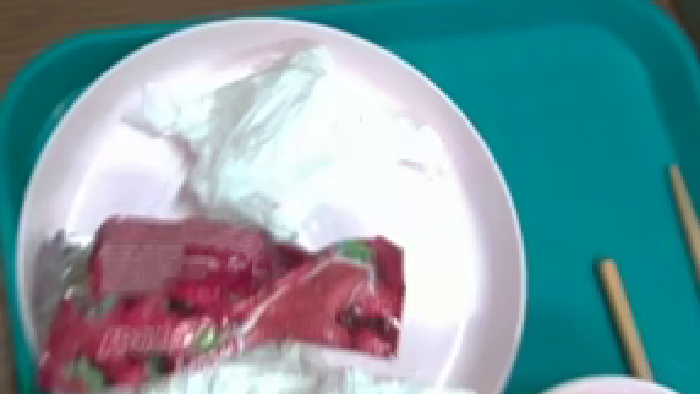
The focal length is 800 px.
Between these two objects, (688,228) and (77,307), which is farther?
(688,228)

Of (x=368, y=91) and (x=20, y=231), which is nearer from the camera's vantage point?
(x=20, y=231)

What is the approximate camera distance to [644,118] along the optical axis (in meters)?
0.377

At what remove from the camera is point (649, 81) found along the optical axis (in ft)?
1.258

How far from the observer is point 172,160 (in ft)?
0.982

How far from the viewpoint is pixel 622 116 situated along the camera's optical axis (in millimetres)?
374

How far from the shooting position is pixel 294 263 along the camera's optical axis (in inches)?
11.04

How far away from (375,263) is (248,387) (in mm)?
62

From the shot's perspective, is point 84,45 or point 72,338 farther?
point 84,45

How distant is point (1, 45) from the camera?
30.2 centimetres

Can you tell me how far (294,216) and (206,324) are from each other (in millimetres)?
66

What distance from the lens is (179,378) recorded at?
265mm

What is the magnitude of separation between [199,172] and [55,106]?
6.0cm

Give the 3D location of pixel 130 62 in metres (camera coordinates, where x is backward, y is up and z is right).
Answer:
(-0.289, 0.049, -0.081)

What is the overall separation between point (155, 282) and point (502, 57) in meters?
0.194

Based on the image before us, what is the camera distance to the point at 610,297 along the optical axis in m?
0.343

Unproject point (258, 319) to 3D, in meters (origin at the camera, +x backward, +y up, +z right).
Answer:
(-0.268, -0.042, -0.032)

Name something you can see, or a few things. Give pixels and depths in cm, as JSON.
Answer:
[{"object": "wrapper", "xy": [223, 297], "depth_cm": 26.1}]
